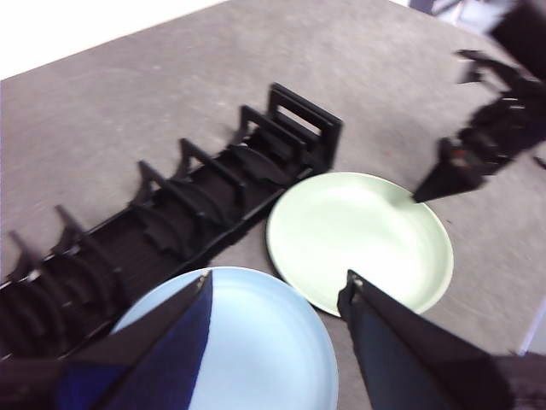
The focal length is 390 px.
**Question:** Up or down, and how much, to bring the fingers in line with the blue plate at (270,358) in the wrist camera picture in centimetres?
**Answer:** 19.3 cm down.

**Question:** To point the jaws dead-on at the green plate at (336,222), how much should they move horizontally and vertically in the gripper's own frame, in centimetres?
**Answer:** 6.9 cm to the right / 11.3 cm down.

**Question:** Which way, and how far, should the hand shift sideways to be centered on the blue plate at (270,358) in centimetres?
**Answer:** 0.9 cm to the left.

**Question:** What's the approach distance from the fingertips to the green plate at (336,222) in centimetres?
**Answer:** Roughly 32.0 cm.

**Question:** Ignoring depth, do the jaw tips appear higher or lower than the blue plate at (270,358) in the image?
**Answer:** Higher.

